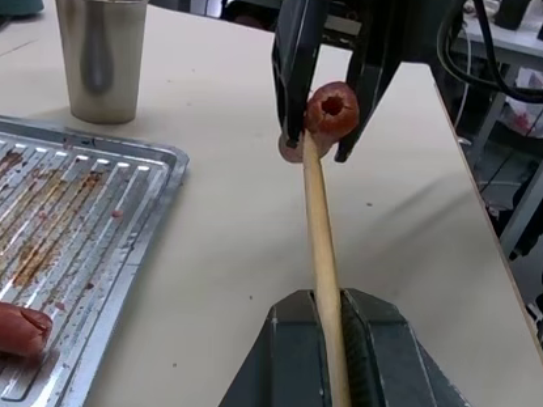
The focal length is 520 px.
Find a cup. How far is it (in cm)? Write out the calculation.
Location: (102, 30)
Edge pixels: (63, 51), (141, 51)
Size in pixels = 141 - 63 = 78 px
True size: about 5.3 cm
Depth = focal length * true size / size in pixels = 520 * 5.3 / 78 = 35.3 cm
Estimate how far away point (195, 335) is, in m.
0.22
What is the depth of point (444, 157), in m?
0.45
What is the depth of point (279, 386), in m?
0.07
